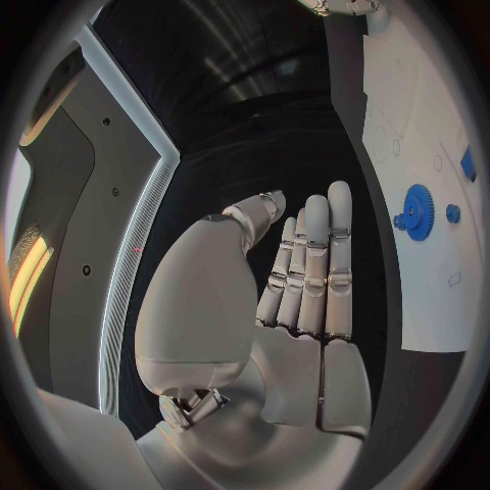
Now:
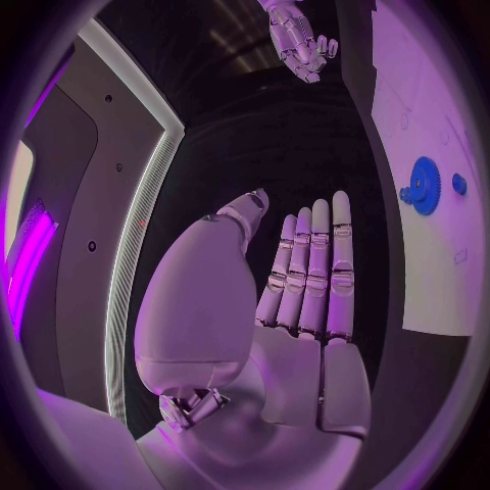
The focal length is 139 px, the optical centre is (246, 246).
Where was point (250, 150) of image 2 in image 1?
[244, 178]
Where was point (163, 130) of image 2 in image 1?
[159, 156]
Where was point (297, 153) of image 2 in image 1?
[290, 180]
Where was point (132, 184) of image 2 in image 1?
[127, 209]
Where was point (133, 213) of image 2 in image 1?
[128, 239]
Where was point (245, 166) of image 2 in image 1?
[240, 195]
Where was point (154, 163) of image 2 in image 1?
[150, 189]
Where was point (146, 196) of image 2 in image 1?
[141, 222]
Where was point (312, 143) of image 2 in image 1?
[305, 169]
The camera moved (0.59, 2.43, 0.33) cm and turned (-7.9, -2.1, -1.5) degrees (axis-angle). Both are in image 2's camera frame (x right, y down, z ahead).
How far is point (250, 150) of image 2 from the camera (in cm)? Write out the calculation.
In image 1: (244, 178)
Lens distortion: too large to triangulate
Estimated depth: about 92.8 cm
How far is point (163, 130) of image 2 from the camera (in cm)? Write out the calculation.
In image 1: (159, 156)
Lens distortion: too large to triangulate
Estimated depth: about 140.8 cm
